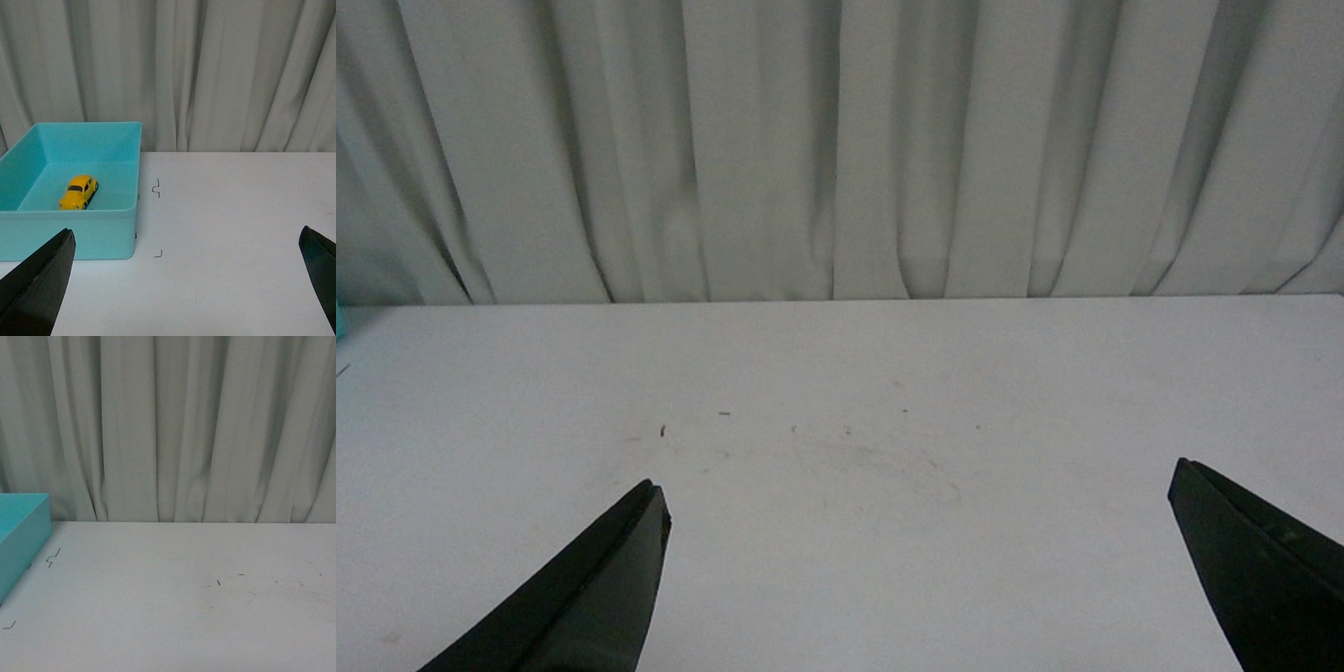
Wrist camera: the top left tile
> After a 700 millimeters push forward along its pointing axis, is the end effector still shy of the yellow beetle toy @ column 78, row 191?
Nope
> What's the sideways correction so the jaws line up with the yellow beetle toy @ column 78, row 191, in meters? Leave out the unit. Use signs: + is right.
-0.143
